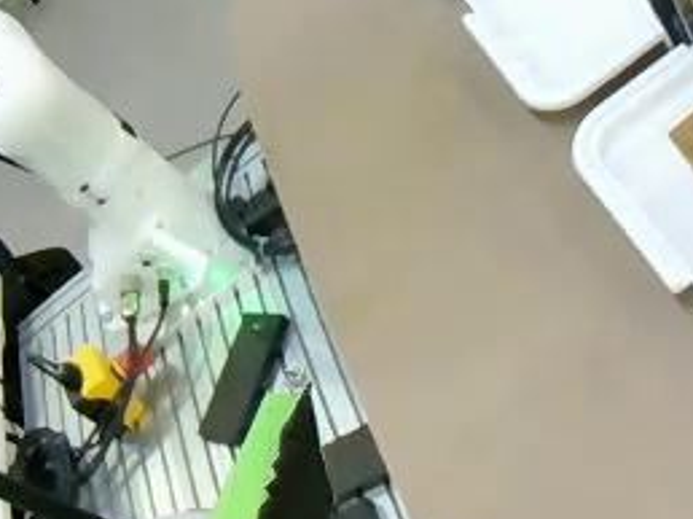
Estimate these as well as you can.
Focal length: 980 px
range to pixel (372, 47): 98.8 centimeters
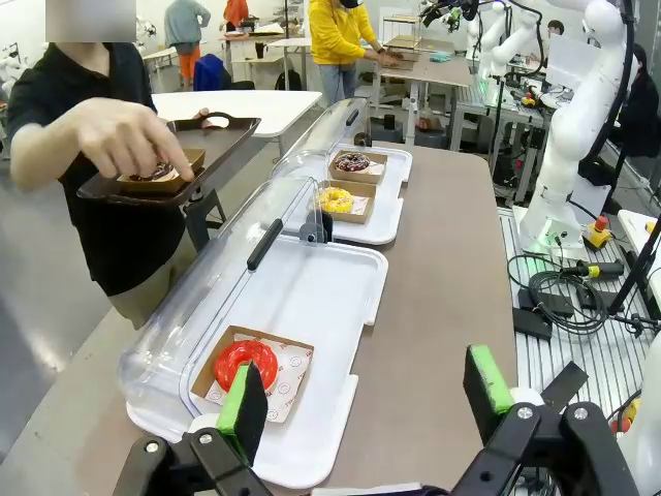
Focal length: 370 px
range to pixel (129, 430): 43.3 centimeters
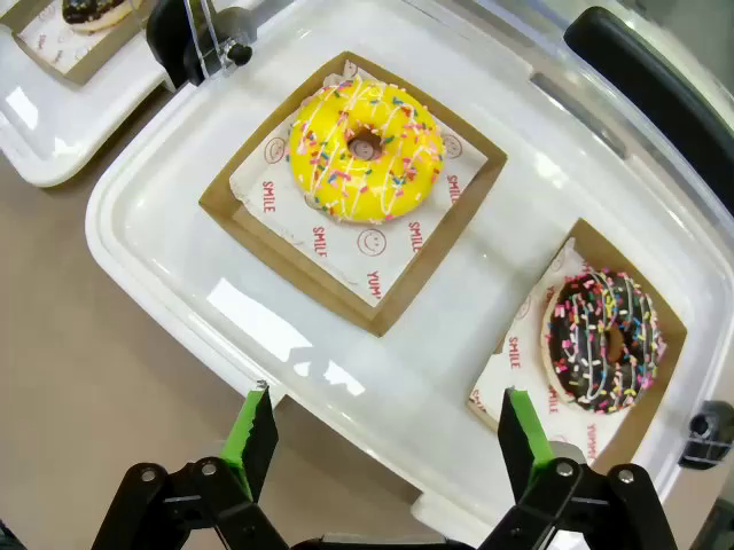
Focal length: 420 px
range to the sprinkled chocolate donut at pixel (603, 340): 22.8 centimeters
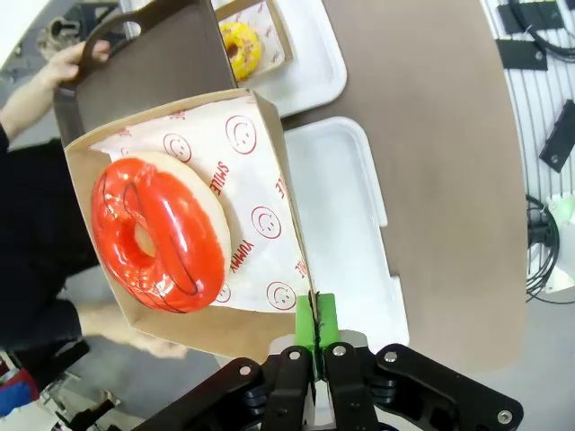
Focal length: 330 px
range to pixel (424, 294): 54.0 centimeters
